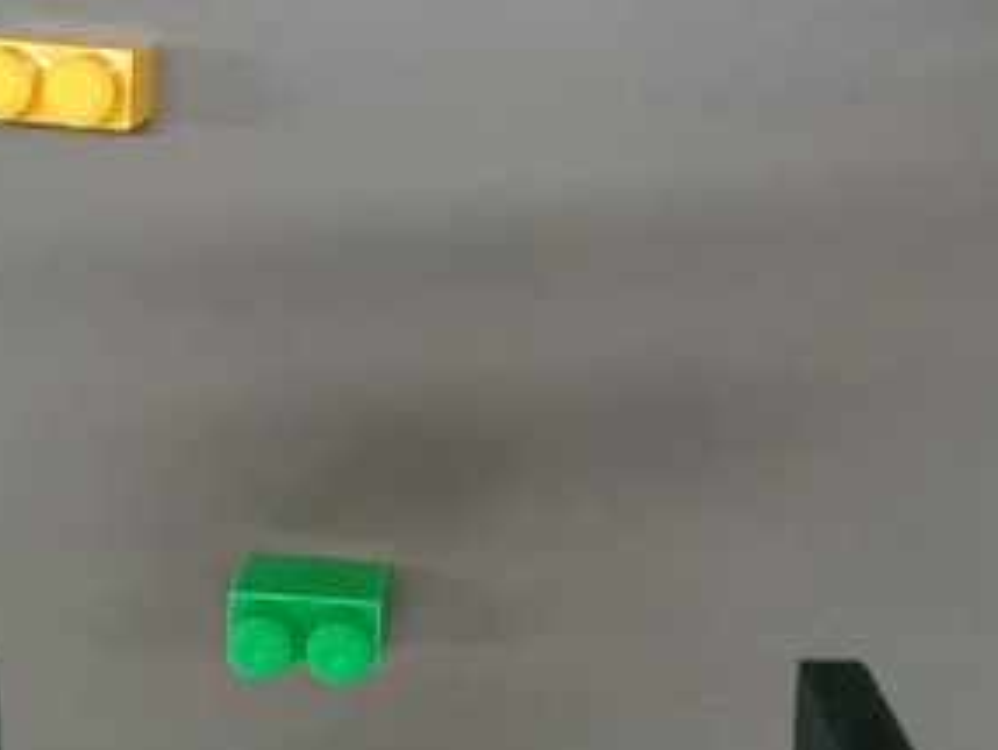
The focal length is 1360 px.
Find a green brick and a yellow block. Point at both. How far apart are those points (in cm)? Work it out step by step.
Green brick: at (312, 612), depth ~ 55.9 cm
Yellow block: at (33, 81), depth ~ 50.9 cm
Offset in the image plane ~ 23.8 cm
Depth offset = 55.9 - 50.9 = 5.0 cm
Straight-line distance = sqrt(offset in the image plane**2 + depth offset**2) = sqrt(23.8**2 + 5.0**2) = 24.3 cm
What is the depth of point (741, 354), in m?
0.572
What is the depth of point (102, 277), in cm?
56.4
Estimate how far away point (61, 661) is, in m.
0.594
